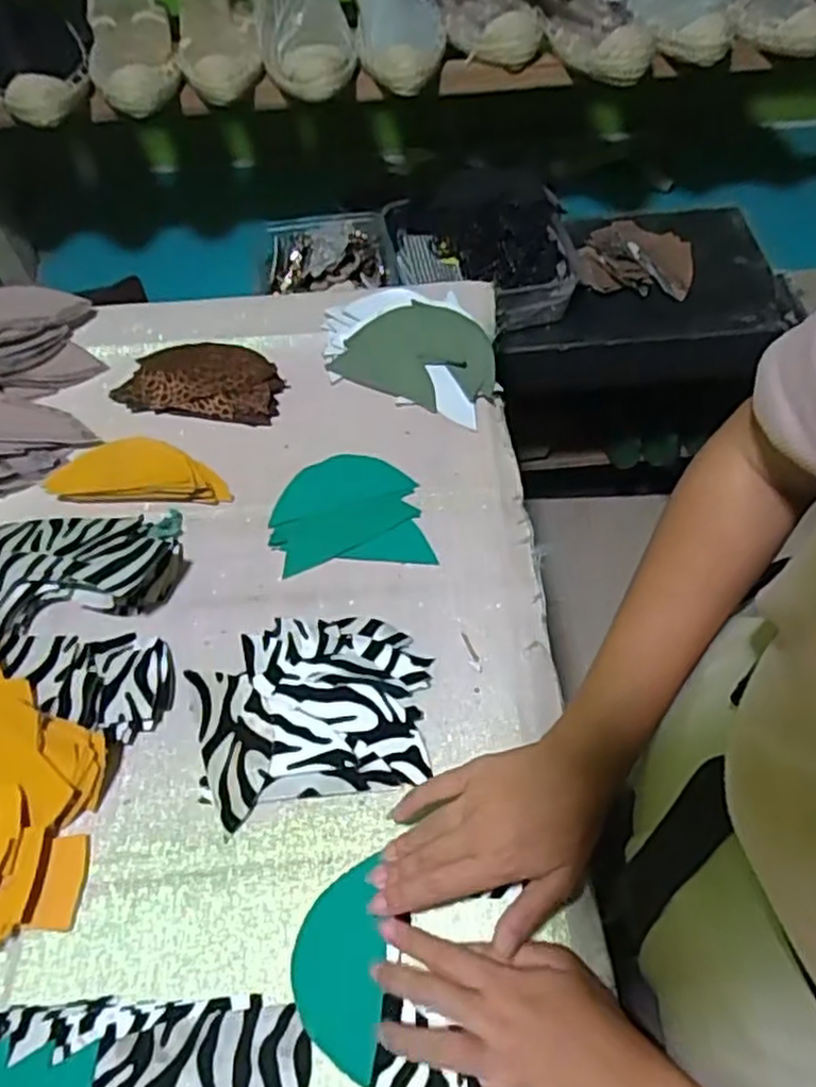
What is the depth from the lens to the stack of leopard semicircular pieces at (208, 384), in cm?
67.2
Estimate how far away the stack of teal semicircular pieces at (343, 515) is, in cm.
60.2
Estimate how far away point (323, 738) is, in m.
0.493
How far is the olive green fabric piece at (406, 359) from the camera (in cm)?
67.3
